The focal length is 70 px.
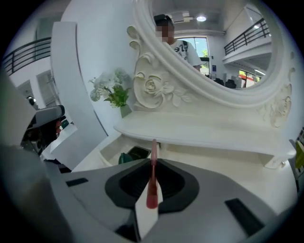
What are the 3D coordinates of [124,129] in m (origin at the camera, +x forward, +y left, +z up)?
(0.211, 0.086, -0.020)

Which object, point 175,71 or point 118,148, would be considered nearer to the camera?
point 175,71

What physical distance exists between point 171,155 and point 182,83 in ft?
0.719

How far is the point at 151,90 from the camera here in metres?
0.212

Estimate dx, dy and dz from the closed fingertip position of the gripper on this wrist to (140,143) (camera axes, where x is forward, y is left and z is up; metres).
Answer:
(0.116, 0.031, -0.011)

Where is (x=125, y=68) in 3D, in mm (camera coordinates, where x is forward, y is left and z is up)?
(267, 121, 248)

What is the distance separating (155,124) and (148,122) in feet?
0.092

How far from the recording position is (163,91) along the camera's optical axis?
0.217 meters

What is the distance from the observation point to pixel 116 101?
235mm

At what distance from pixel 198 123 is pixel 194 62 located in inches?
6.65

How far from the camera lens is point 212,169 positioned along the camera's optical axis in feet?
0.477

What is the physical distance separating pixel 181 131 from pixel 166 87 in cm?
14.2

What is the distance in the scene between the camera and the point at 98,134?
694 millimetres

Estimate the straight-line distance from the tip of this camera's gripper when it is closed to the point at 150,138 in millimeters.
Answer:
63

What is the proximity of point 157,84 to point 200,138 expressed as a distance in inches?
7.15

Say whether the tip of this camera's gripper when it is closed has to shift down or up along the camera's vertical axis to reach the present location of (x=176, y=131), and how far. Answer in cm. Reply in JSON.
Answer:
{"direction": "up", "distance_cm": 3.2}

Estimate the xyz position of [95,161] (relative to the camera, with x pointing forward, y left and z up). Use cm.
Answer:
(21.6, 22.3, -15.1)

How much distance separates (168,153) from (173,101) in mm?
171

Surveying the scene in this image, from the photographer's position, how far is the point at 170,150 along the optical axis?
0.745 ft

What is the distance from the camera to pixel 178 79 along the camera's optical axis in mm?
180

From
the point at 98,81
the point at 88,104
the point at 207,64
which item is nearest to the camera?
the point at 207,64

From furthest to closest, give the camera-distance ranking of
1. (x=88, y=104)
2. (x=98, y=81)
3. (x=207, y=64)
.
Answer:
(x=88, y=104) > (x=98, y=81) > (x=207, y=64)

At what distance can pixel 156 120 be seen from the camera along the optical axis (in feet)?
0.743

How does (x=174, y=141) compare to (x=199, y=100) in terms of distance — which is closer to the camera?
(x=174, y=141)

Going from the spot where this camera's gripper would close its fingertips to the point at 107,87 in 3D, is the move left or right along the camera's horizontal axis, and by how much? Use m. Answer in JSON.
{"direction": "left", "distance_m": 0.126}

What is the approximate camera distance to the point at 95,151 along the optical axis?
258 millimetres
